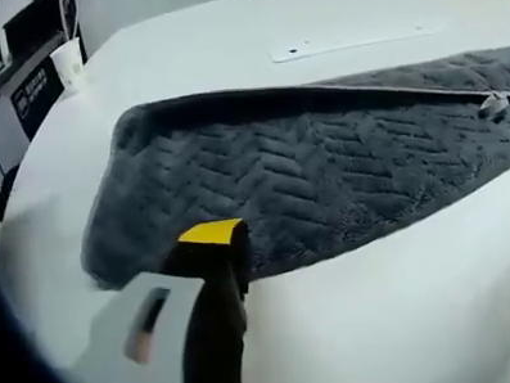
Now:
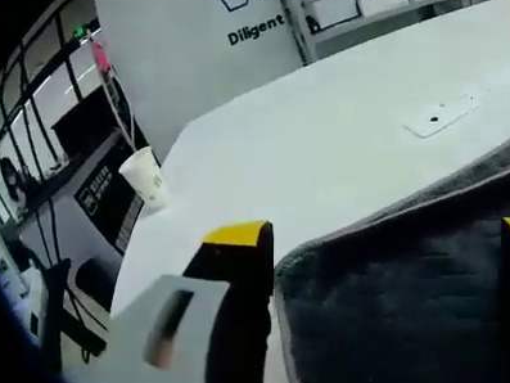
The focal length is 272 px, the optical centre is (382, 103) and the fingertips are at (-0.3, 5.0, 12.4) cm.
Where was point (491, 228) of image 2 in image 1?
[265, 130]
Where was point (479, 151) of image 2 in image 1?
[306, 80]
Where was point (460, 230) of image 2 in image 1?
[245, 126]
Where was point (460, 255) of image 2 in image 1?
[230, 141]
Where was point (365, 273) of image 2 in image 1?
[169, 136]
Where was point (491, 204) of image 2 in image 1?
[272, 112]
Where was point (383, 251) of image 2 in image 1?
[186, 125]
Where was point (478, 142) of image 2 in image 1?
[312, 74]
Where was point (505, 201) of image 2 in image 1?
[286, 113]
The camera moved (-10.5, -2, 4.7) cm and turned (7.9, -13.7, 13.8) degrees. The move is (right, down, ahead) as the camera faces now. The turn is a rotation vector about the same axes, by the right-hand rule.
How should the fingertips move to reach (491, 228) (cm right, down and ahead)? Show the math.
In image 1: (265, 130)
Lens distortion: too large to triangulate
Estimated depth ≈ 15.6 cm
Right of the camera ≈ 7.2 cm
Down from the camera ≈ 8.2 cm
From the fingertips = (right, down, depth) - fingertips = (7.2, 8.2, 15.6) - (-0.3, 5.0, 12.4) = (7.5, 3.2, 3.2) cm
If I closed now, would that point be between the fingertips? no
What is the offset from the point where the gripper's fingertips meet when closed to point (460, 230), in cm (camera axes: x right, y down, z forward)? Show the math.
In image 1: (245, 126)
Lens distortion: too large to triangulate
Estimated depth ≈ 16.2 cm
Right of the camera ≈ 5.2 cm
Down from the camera ≈ 8.5 cm
From the fingertips = (right, down, depth) - fingertips = (5.2, 8.5, 16.2) - (-0.3, 5.0, 12.4) = (5.5, 3.5, 3.8) cm
If I closed now, would that point be between the fingertips? no
